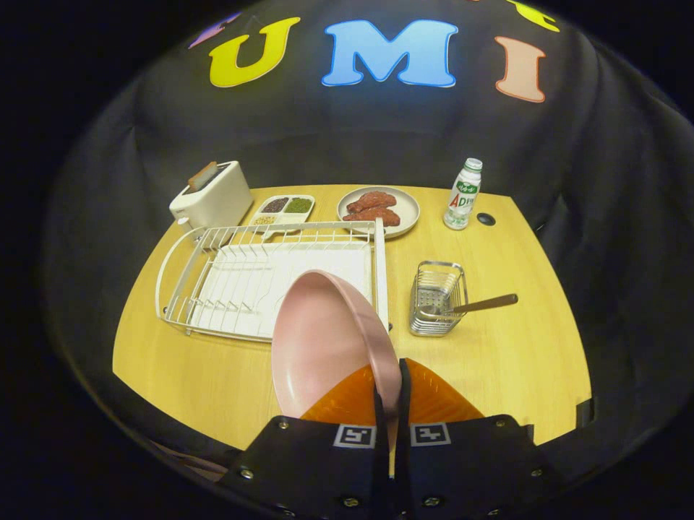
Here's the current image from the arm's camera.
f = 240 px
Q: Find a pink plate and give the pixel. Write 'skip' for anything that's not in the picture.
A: (322,339)
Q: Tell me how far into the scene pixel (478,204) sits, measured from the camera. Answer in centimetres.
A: 61.4 cm
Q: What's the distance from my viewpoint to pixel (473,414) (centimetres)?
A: 6.5 cm
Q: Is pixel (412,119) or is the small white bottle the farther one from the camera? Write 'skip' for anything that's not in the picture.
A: pixel (412,119)
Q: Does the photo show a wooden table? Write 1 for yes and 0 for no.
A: 1
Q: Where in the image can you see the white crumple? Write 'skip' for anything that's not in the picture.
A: skip
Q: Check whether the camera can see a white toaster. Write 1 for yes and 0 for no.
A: 1
